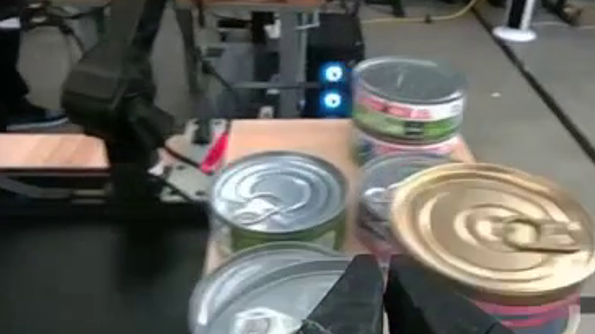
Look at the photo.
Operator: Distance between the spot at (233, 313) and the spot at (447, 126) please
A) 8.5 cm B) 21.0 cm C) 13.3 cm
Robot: B
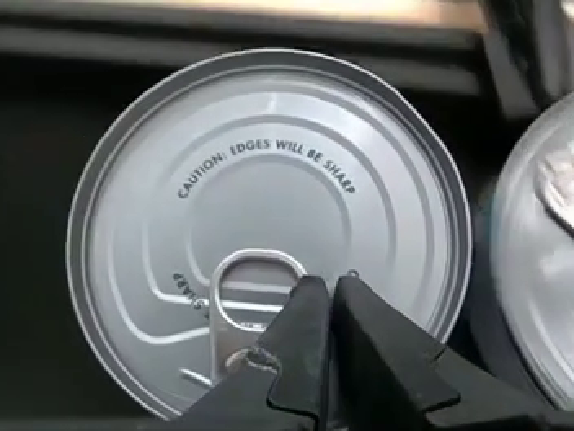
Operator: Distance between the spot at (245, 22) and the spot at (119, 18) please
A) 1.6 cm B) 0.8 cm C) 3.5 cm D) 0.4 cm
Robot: C
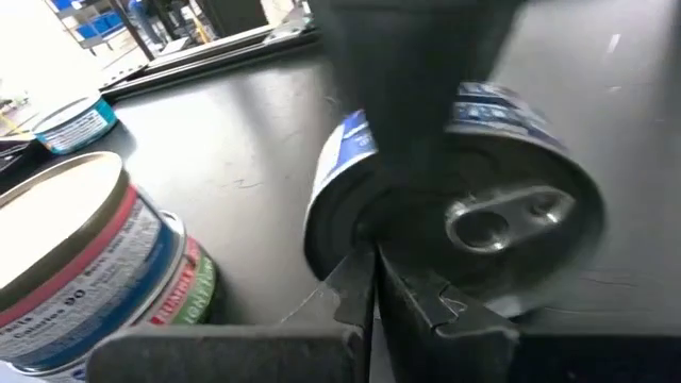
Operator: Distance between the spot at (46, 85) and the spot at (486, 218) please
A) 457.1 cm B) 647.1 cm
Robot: B
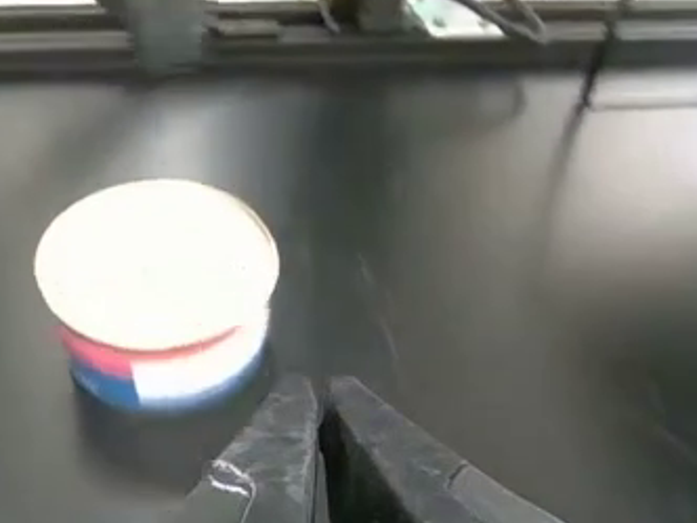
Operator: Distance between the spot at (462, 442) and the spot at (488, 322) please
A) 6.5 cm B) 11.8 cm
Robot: A
